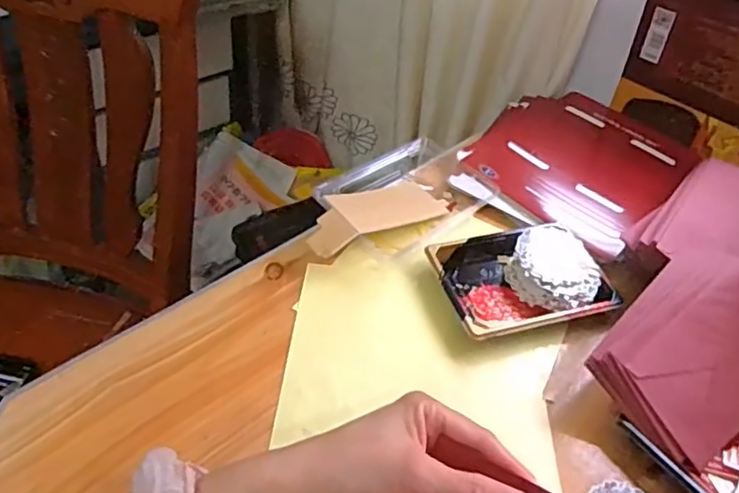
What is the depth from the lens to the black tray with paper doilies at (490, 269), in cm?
58.0
